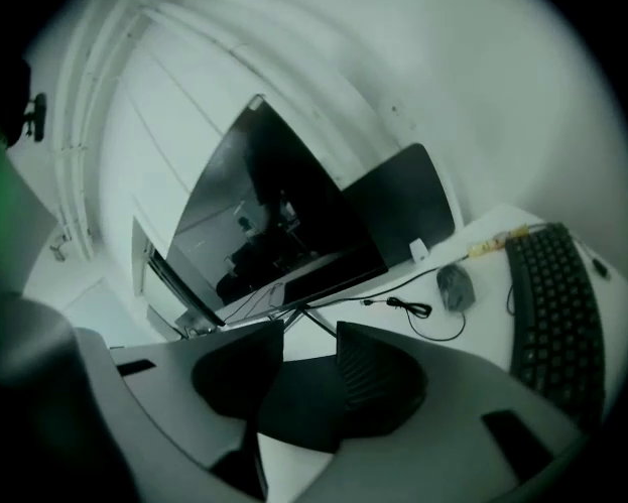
the spot at (x=172, y=262) depth (from camera): 43.0 cm
distance from camera to the spot at (x=181, y=219): 31.6 cm
distance camera to the spot at (x=344, y=122): 33.3 cm
depth order the spot at (x=372, y=302) vs the spot at (x=272, y=135) - farther: the spot at (x=372, y=302)
camera-nearest of the spot at (x=211, y=179) and the spot at (x=413, y=199): the spot at (x=211, y=179)
